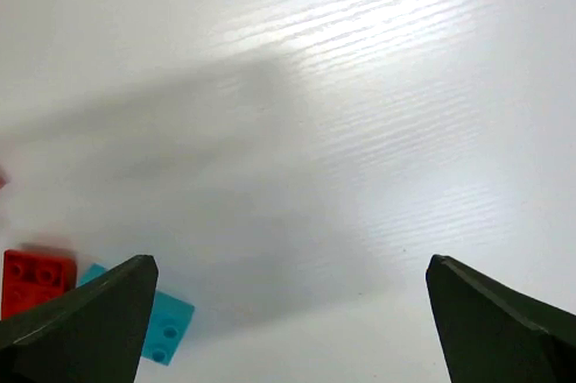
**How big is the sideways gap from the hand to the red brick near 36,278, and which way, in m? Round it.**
Left 0.14 m.

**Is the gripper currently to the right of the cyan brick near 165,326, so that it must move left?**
Yes.

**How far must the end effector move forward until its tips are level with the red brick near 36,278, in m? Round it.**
0.05 m.

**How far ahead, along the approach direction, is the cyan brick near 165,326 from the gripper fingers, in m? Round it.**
0.03 m.

